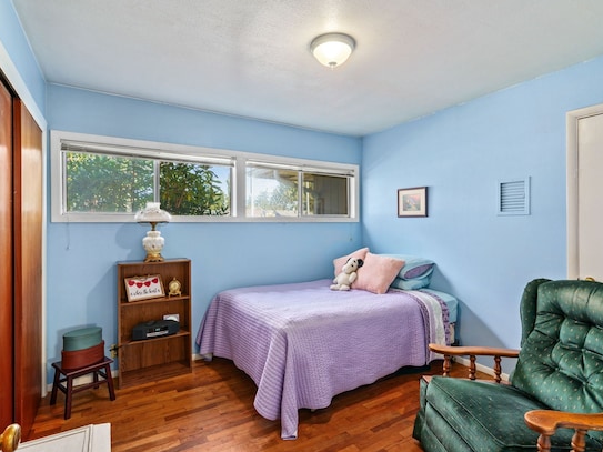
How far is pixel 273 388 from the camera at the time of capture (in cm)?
216

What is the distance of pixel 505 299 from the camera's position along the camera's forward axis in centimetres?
292

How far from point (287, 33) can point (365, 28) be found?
1.57 feet

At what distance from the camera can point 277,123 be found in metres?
3.82

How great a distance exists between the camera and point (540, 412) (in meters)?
1.37

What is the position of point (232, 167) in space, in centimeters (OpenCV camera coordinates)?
(-75, -64, 357)

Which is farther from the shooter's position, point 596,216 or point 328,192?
point 328,192

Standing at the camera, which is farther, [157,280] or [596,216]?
[157,280]

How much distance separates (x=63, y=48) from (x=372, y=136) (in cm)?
335

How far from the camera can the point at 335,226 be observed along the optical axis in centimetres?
431

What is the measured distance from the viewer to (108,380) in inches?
99.0

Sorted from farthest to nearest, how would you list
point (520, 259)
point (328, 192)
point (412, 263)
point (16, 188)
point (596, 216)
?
point (328, 192) > point (412, 263) > point (520, 259) > point (596, 216) > point (16, 188)

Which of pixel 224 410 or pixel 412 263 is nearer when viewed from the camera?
pixel 224 410

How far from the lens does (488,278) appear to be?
10.0 ft

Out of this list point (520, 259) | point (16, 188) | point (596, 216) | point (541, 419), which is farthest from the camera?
point (520, 259)

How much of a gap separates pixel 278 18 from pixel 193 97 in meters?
1.41

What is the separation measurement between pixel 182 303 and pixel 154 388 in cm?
76

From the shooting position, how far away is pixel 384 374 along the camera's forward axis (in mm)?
2698

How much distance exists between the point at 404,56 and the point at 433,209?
1742mm

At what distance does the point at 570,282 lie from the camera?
6.18ft

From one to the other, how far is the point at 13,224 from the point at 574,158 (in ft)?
12.4

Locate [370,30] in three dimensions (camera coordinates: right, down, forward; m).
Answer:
(0.42, -1.19, 2.01)

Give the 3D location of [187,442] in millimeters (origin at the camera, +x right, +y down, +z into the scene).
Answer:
(-723, 1365, 2041)
